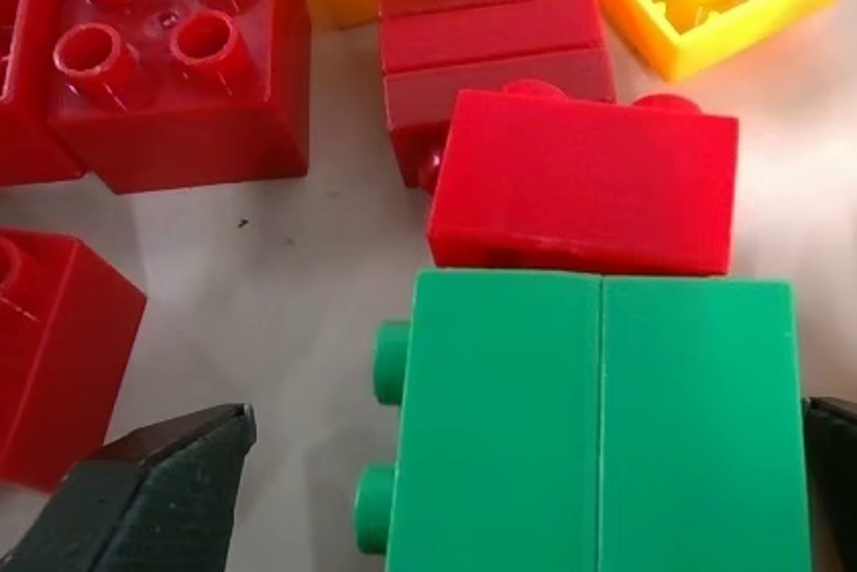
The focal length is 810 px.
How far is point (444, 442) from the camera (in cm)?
8.0
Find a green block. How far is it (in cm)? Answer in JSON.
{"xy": [703, 463], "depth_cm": 7.8}
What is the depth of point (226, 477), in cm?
9.2
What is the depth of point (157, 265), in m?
0.12
